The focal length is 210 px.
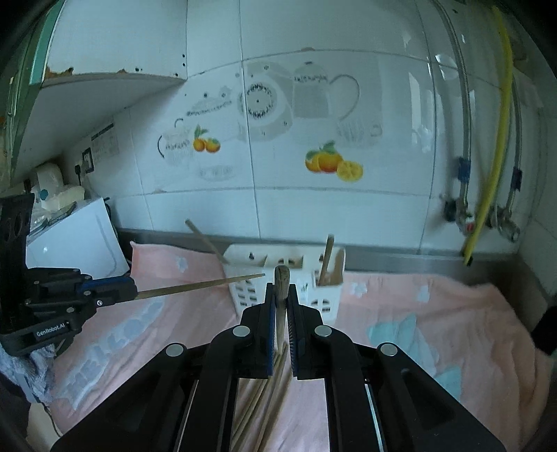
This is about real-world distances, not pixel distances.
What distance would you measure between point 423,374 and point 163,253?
57.6cm

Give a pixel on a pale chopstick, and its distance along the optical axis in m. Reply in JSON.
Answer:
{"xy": [281, 295], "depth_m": 0.112}

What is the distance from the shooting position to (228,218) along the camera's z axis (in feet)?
1.491

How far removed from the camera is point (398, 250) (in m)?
0.373

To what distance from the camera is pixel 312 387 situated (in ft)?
0.868

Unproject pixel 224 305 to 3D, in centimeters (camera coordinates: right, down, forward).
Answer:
(-11.7, 14.8, 43.8)

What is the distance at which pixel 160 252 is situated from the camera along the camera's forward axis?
0.506m

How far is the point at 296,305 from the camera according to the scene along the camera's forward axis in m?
0.100

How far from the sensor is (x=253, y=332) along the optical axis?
0.259ft

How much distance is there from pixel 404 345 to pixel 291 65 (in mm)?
527

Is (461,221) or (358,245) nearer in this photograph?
(461,221)

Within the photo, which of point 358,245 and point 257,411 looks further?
point 358,245

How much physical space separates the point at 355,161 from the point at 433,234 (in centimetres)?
21.4

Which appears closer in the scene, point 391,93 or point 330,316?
point 391,93

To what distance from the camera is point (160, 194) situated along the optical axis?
0.476m

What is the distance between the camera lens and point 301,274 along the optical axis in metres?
0.306

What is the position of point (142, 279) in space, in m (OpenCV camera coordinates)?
(-0.388, 0.122, 0.520)

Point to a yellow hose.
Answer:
(502, 138)

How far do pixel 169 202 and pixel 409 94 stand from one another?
562 millimetres
